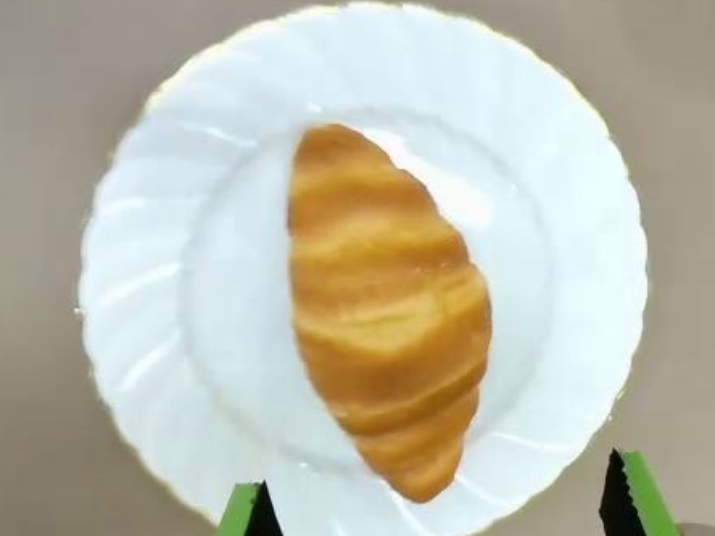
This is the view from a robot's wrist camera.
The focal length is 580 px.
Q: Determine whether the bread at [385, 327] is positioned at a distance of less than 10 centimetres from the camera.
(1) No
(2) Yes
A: 1
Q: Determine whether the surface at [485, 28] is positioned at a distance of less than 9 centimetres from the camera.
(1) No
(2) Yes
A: 1
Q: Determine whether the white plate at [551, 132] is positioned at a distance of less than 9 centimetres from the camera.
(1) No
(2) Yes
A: 1
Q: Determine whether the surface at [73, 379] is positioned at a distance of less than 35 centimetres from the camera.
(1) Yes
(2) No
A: 1
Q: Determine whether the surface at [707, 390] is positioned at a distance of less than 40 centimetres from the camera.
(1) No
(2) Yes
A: 2
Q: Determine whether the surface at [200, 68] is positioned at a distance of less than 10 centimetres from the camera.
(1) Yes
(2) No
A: 2
